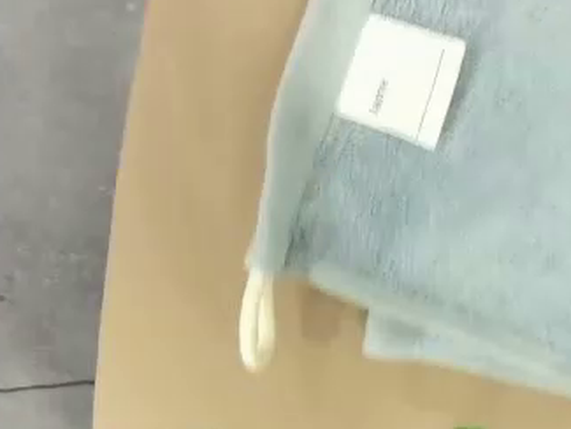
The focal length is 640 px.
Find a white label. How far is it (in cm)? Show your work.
Location: (401, 79)
Edges: (351, 64), (449, 95)
Apparent span = √((449 - 351)² + (95 - 64)²) = 103 px
Actual span ≈ 3.1 cm
Depth = focal length · actual span / apparent span = 640 · 3.1 / 103 = 19.3 cm
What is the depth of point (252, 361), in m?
0.218
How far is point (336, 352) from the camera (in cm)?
21.4
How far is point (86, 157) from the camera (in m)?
1.147
